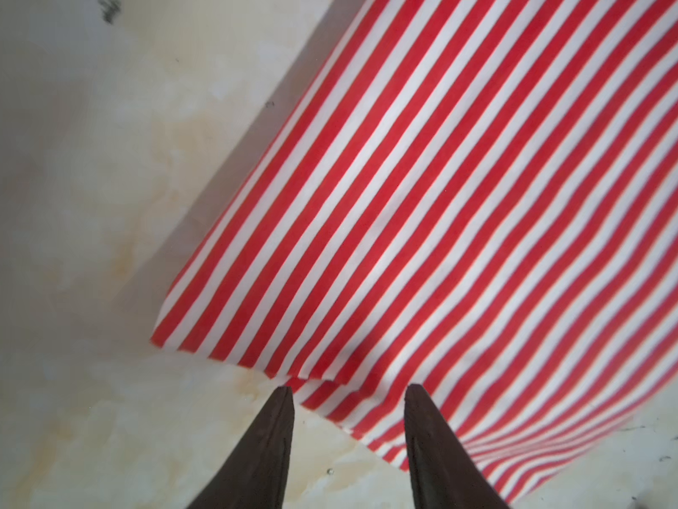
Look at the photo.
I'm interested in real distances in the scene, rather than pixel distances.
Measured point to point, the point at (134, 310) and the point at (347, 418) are ten centimetres apart.
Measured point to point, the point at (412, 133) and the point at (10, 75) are fourteen centimetres apart.
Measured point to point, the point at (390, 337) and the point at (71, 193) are fourteen centimetres apart.
